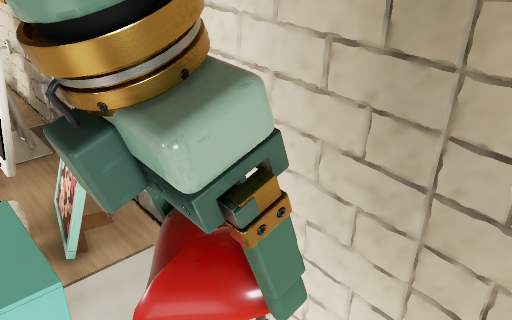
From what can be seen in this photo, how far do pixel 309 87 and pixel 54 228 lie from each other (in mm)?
772

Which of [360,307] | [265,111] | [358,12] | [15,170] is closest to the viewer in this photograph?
[265,111]

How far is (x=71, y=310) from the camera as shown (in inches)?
34.30

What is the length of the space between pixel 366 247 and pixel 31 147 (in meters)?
1.17

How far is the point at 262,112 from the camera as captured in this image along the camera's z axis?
0.17m

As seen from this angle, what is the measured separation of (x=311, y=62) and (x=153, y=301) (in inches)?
16.54

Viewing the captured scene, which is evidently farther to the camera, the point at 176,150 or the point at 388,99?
the point at 388,99

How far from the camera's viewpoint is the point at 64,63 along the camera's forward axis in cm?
15.1

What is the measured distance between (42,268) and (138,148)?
1.754 ft

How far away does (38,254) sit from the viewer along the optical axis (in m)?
0.64

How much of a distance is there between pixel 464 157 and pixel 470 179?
0.02 meters

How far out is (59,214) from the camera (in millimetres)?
1092

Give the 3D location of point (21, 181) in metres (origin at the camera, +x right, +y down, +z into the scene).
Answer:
(-0.651, 0.060, 1.264)

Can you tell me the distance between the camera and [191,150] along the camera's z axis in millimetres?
153

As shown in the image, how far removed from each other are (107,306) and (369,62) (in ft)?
2.23

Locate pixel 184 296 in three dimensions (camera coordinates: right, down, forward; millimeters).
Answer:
(-38, 72, 241)

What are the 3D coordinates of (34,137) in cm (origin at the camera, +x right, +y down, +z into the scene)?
(-72.2, -7.3, 148.4)

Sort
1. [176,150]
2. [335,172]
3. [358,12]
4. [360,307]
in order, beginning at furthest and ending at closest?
[360,307]
[335,172]
[358,12]
[176,150]

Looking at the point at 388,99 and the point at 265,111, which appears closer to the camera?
the point at 265,111

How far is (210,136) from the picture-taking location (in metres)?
0.16

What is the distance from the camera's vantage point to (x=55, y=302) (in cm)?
60.5

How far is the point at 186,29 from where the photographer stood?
160mm
